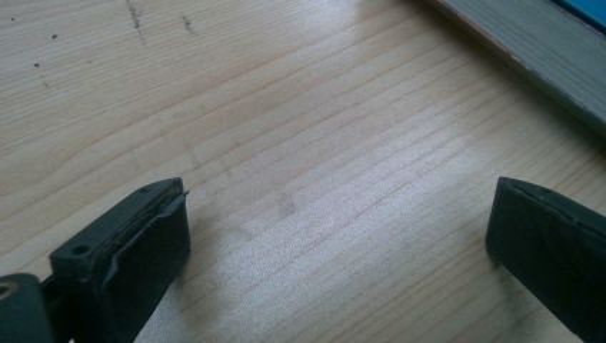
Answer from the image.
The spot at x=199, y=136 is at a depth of 11.7 cm.
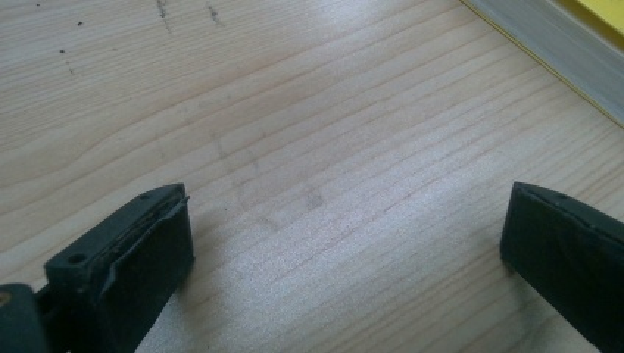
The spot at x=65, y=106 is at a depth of 12.3 cm.
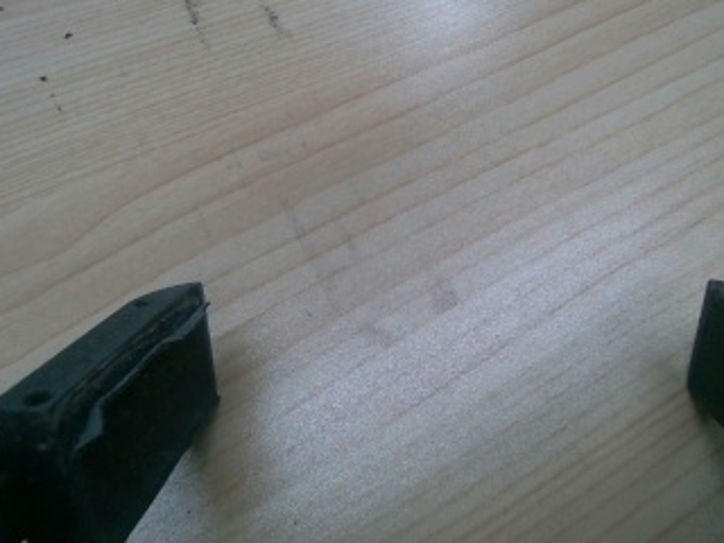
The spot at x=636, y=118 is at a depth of 12.3 cm.
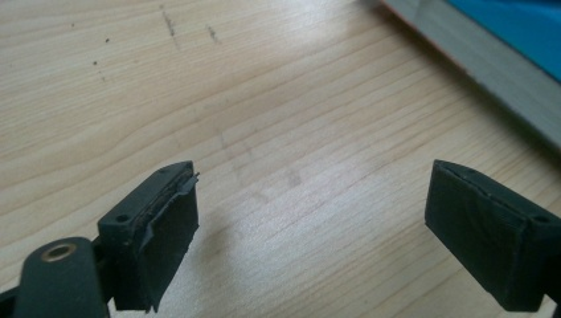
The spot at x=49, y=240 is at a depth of 11.5 cm.
